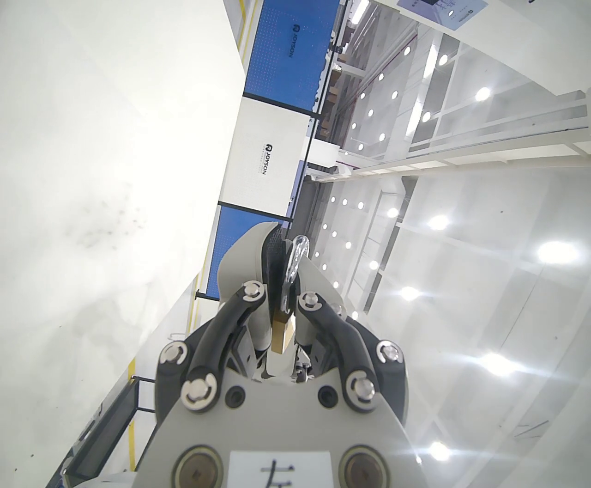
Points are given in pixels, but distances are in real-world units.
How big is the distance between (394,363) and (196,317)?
12.521ft

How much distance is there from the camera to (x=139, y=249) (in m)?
0.29

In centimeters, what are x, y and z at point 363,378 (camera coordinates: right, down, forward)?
(2.2, 3.9, 6.4)

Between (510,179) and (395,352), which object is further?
(510,179)

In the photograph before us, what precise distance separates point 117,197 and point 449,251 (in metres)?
5.49

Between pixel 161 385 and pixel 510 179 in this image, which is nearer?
pixel 161 385

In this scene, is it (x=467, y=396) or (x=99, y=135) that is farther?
(x=467, y=396)

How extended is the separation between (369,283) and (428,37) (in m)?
6.17

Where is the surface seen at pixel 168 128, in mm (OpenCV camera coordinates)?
(-149, -144, 270)

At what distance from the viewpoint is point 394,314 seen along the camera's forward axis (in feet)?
17.64

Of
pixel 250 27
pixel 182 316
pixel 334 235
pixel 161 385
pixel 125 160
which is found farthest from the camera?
pixel 334 235

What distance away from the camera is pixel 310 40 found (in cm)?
227.6

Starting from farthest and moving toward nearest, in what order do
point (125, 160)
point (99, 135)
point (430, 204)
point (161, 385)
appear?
point (430, 204), point (125, 160), point (99, 135), point (161, 385)

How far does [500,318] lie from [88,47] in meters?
5.16

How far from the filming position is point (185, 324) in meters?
3.04

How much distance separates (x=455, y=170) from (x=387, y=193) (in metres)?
1.96

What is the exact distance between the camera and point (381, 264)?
6.18 meters

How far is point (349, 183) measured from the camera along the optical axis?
807.1 centimetres

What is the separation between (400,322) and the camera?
5163 millimetres

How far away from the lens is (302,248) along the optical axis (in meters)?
0.12

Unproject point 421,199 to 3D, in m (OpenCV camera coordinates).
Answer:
(3.282, -1.079, 5.319)

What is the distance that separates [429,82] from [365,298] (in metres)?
5.59

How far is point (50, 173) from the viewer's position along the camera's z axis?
0.446 ft
